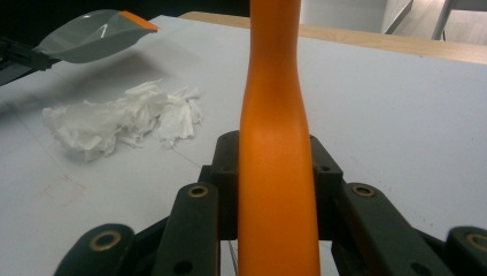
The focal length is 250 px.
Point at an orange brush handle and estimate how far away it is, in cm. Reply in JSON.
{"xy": [278, 225], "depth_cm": 6.6}
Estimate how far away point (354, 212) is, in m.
0.064
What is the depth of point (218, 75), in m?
0.380
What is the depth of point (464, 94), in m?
0.273
